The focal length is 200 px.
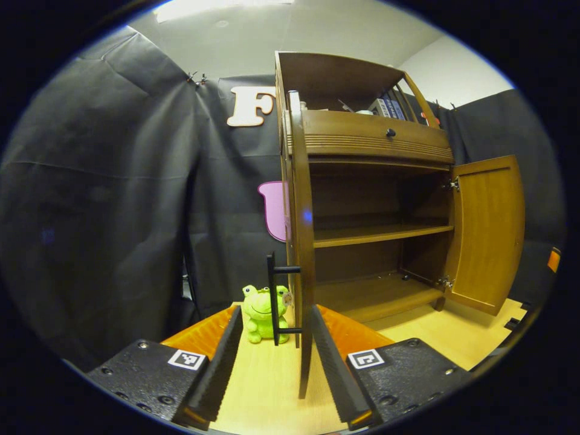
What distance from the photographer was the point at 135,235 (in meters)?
0.389

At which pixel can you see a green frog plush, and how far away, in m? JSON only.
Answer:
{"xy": [260, 315], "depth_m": 0.495}

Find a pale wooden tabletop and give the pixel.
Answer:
[265,386]

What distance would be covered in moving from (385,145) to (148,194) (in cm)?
67.3

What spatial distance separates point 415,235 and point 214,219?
735 mm

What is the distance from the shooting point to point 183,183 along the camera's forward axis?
1.879ft

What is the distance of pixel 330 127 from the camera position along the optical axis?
1.396 feet

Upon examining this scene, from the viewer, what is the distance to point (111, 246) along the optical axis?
312mm

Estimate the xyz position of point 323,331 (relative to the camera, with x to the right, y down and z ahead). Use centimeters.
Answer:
(2.2, 8.0, 10.0)

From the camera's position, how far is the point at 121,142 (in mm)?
345

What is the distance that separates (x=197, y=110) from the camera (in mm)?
705

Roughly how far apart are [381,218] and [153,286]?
889 millimetres

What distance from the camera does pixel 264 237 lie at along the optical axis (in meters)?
0.820

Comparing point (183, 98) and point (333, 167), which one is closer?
point (333, 167)

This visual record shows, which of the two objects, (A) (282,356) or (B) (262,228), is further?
(B) (262,228)

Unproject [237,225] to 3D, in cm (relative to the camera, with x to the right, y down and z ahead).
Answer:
(-22.3, 3.9, 80.4)

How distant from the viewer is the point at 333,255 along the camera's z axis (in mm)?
797

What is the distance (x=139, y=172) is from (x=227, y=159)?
1.393 feet

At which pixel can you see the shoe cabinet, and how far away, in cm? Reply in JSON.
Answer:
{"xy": [374, 130], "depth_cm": 43.2}

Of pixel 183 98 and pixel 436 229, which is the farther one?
pixel 183 98
